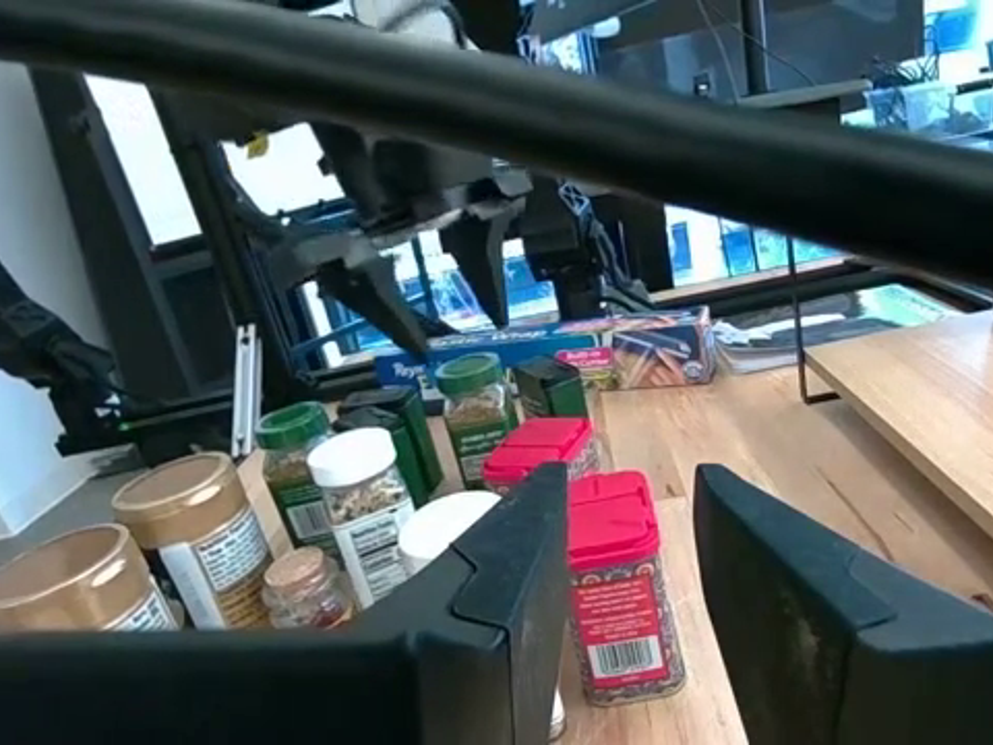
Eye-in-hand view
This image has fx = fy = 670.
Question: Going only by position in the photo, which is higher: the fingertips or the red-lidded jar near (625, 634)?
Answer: In the photo, the fingertips appear higher than the red-lidded jar near (625, 634).

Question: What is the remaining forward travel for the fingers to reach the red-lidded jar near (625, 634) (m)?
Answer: I'd say 0.130 metres.

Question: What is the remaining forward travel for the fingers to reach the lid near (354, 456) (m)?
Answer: I'd say 0.211 metres.

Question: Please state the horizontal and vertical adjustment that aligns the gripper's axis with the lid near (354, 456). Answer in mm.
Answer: Move 122 millimetres to the left and 103 millimetres down.

